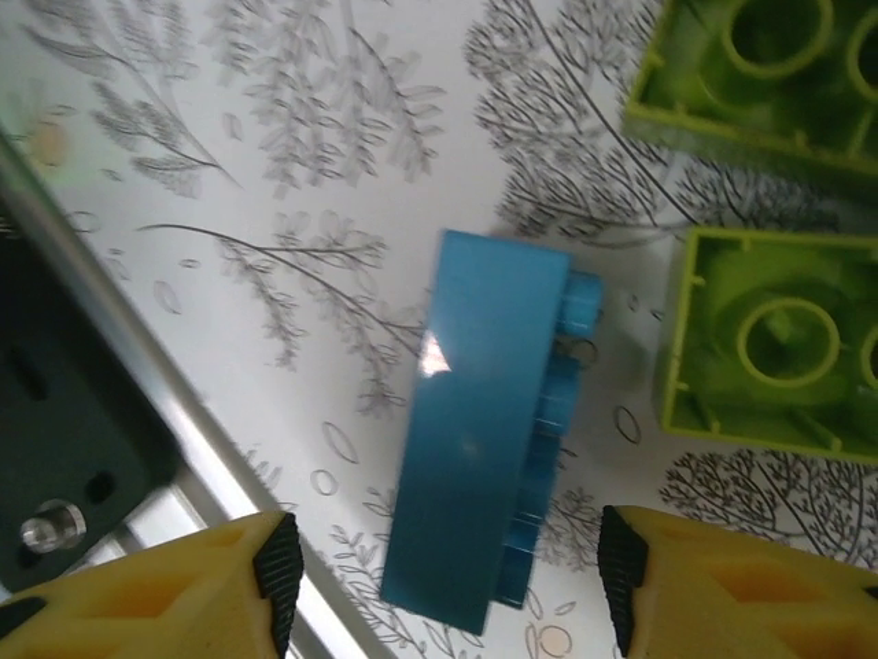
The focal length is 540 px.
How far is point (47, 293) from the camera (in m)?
0.14
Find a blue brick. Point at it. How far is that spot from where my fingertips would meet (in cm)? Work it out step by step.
Where the fingertips would meet: pixel (449, 533), depth ~ 9.3 cm
Blue brick: pixel (480, 440), depth ~ 8.1 cm
Forward = object depth - fingertip depth = 8.1 - 9.3 = -1.2 cm
Right of the fingertips ~ 0.5 cm
Down from the fingertips ~ -1.9 cm
Straight-line distance = sqrt(forward**2 + right**2 + down**2) = sqrt((-1.2)**2 + 0.5**2 + (-1.9)**2) = 2.3 cm
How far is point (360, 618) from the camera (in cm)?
13.0
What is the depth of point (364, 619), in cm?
12.9
